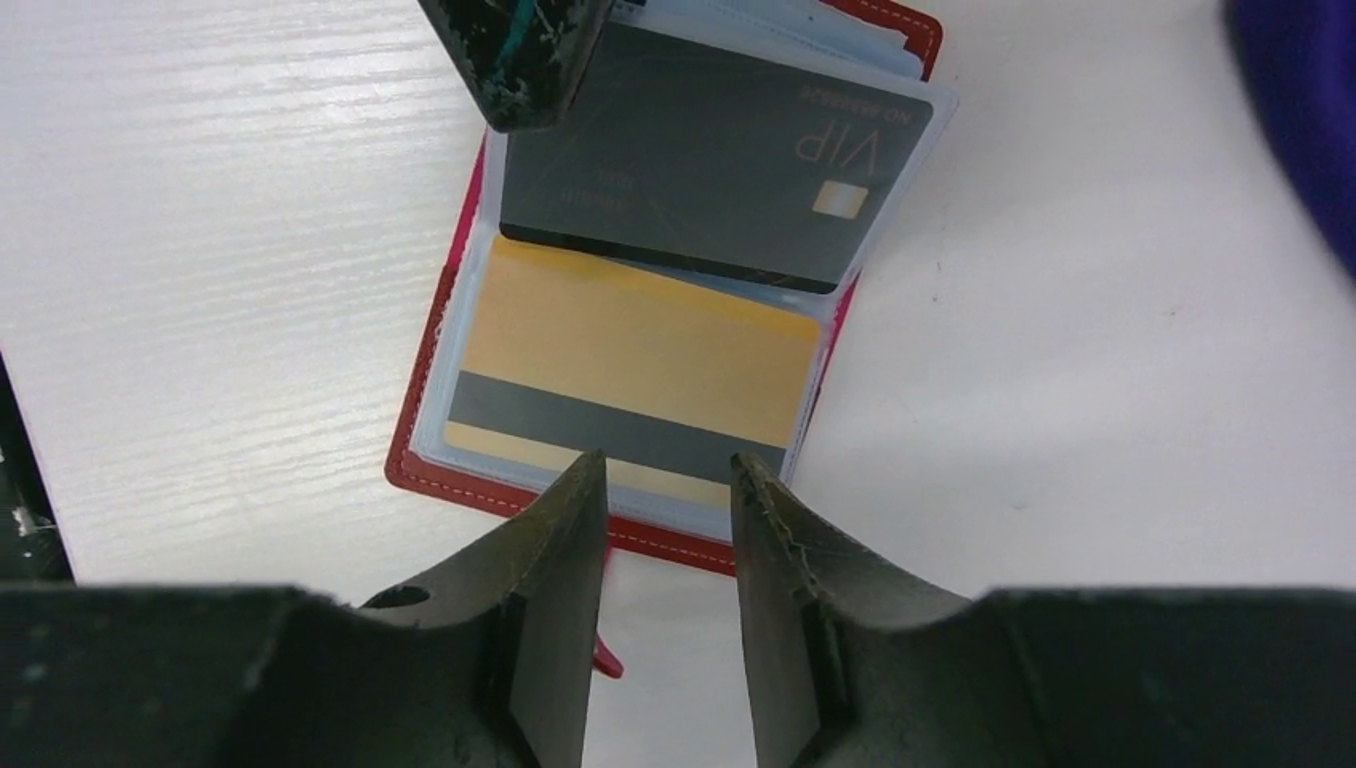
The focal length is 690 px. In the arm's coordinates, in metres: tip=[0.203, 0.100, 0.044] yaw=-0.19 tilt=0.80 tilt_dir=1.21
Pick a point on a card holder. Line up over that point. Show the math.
Card holder: pixel (651, 360)
Where the gripper would land: (650, 443)
Gap right in the image ≈ 0.000 m
Gap up in the image ≈ 0.020 m
Image right, in the arm's axes = (cos(yaw), sin(yaw)) = (cos(-0.19), sin(-0.19)) = (0.982, -0.189)
Image up, in the arm's axes = (-sin(yaw), cos(yaw)) = (0.189, 0.982)
Move = gap right * image right + gap up * image up = 0.000 * (0.982, -0.189) + 0.020 * (0.189, 0.982) = (0.004, 0.020) m
Target = tip + move = (0.203, 0.100) + (0.004, 0.020) = (0.207, 0.120) m
Length of the move = sqrt(0.004^2 + 0.020^2) = 0.02040 m
Already lined up (within 0.02 m)? 0.02040 >= 0.02, so no
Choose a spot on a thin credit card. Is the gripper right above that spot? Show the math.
Thin credit card: pixel (718, 167)
Where the gripper would land: (650, 443)
Gap right in the image ≈ 0.013 m
Gap up in the image ≈ 0.065 m
Image right, in the arm's axes = (cos(yaw), sin(yaw)) = (cos(-0.19), sin(-0.19)) = (0.982, -0.189)
Image up, in the arm's axes = (-sin(yaw), cos(yaw)) = (0.189, 0.982)
Move = gap right * image right + gap up * image up = 0.013 * (0.982, -0.189) + 0.065 * (0.189, 0.982) = (0.025, 0.061) m
Target = tip + move = (0.203, 0.100) + (0.025, 0.061) = (0.228, 0.161) m
Length of the move = sqrt(0.025^2 + 0.061^2) = 0.066 m
Lined up (within 0.02 m)? 0.066 >= 0.02, so no
